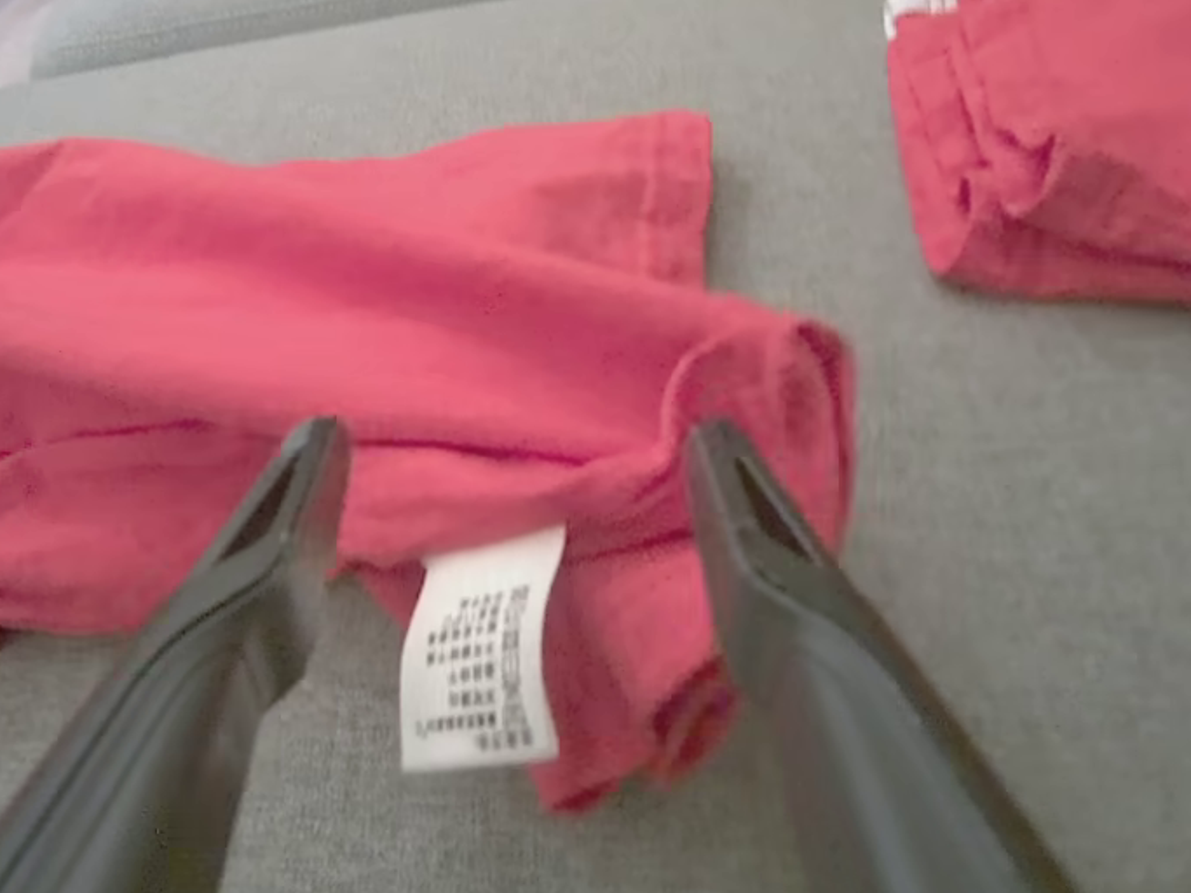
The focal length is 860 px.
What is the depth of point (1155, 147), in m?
0.182
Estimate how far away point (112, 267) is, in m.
0.210
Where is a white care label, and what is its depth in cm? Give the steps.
Position in the image: (478, 642)
Edge pixels: (476, 767), (485, 548)
Span in the image = sqrt((485 - 476)^2 + (767 - 548)^2) = 219 px
Actual span ≈ 2.9 cm
Depth = focal length * actual span / span in the image = 860 * 2.9 / 219 = 11.4 cm
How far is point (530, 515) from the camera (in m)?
0.120
